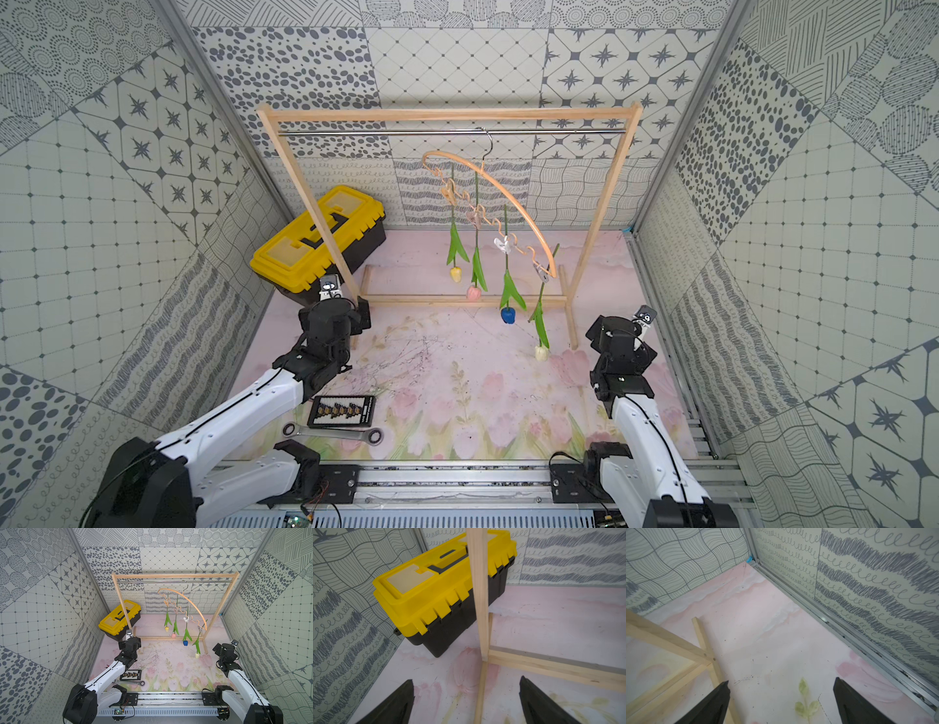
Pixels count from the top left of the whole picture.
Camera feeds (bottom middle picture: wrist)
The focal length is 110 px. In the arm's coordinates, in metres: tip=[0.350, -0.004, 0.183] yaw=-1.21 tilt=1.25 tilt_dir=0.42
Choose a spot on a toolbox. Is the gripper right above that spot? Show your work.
Toolbox: pixel (431, 596)
Going straight down, the gripper lands at: (481, 712)
Gap right in the image: about -0.059 m
Gap up in the image: about 0.129 m
Image right, in the arm's axes = (cos(yaw), sin(yaw)) = (cos(-1.21), sin(-1.21)) = (0.353, -0.936)
Image up, in the arm's axes = (-sin(yaw), cos(yaw)) = (0.936, 0.353)
Move = gap right * image right + gap up * image up = -0.059 * (0.353, -0.936) + 0.129 * (0.936, 0.353) = (0.100, 0.101) m
Target = tip + move = (0.350, -0.004) + (0.100, 0.101) = (0.450, 0.097) m
Distance to move = sqrt(0.100^2 + 0.101^2) = 0.142 m
Lined up (within 0.02 m)? 0.142 >= 0.02, so no
